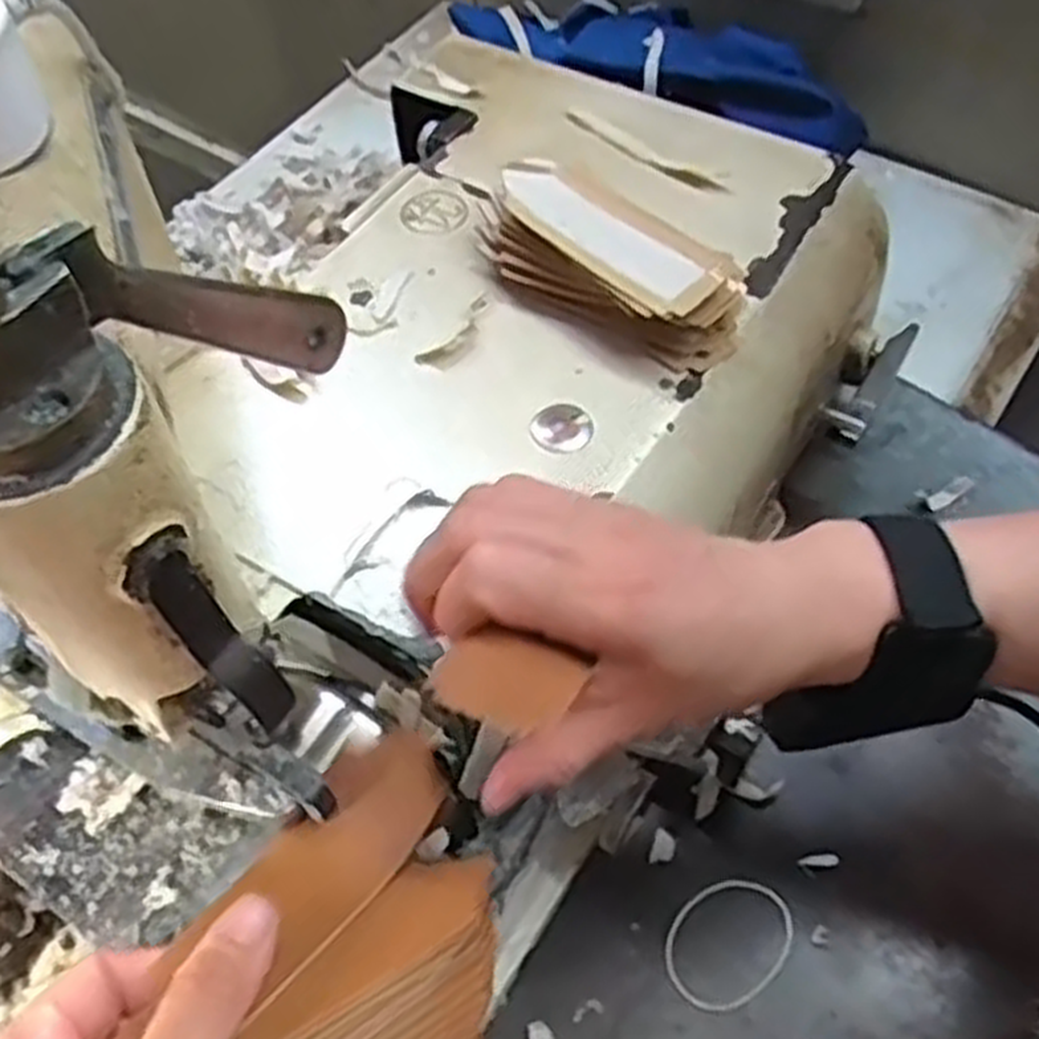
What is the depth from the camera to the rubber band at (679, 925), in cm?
43.7
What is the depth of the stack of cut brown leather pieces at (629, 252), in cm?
44.3
